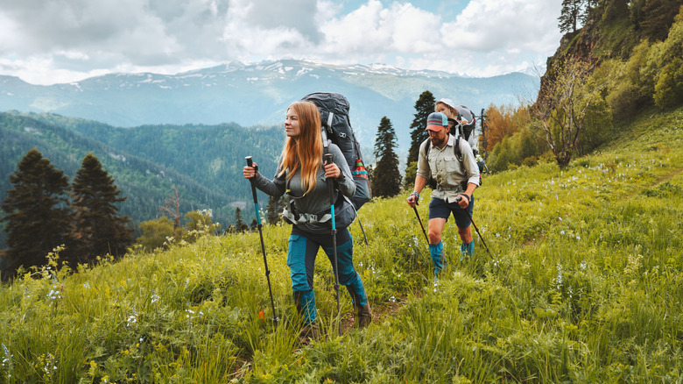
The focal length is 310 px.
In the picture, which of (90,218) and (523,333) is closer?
(523,333)

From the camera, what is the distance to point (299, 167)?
12.3ft

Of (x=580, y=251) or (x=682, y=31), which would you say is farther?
(x=682, y=31)

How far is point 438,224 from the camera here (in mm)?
5074

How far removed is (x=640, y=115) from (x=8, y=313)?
63.3 metres

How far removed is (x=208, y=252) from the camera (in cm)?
681

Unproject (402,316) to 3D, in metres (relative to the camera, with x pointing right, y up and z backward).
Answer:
(0.69, -1.42, -3.56)

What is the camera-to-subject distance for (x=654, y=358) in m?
2.63

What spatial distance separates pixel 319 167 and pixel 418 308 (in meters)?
1.93

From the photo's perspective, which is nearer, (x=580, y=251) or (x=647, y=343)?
(x=647, y=343)

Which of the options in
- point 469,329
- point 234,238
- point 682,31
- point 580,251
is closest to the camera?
point 469,329

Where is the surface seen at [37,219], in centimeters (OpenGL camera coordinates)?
(-3573, -324, -3681)

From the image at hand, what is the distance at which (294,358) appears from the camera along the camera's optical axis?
2957 millimetres

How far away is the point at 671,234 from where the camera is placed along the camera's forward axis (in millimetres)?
5668

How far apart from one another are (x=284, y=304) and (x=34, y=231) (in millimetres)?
48348

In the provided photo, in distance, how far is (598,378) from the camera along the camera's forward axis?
8.05ft

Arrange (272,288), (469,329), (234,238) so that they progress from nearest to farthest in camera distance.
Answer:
(469,329) → (272,288) → (234,238)

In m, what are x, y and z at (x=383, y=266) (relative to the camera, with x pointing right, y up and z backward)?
(0.77, -1.34, -5.66)

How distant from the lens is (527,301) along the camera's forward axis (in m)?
3.84

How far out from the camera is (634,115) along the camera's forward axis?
45938 millimetres

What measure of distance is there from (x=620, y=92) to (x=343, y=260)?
5807 cm

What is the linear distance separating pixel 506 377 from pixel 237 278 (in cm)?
367

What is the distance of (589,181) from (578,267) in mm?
10506
